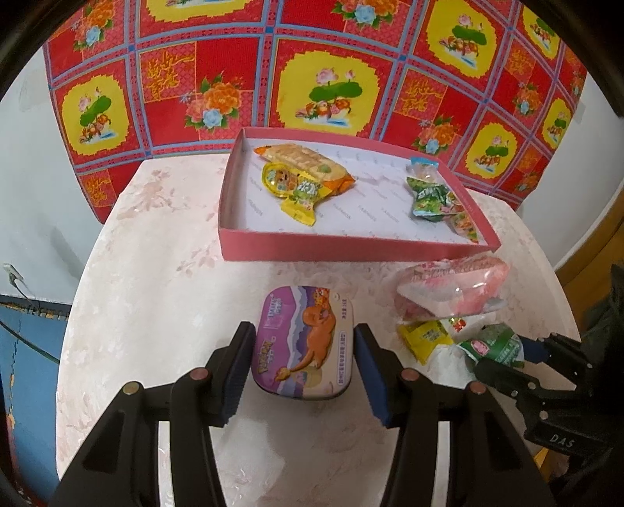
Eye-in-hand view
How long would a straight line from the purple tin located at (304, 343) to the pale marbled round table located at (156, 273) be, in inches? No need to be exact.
About 5 inches apart.
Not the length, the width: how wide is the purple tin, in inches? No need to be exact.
Best guess: 2 inches.
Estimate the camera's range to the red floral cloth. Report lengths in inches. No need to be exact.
The red floral cloth sits about 7 inches away.
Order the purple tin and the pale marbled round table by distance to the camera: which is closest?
I'd say the purple tin.
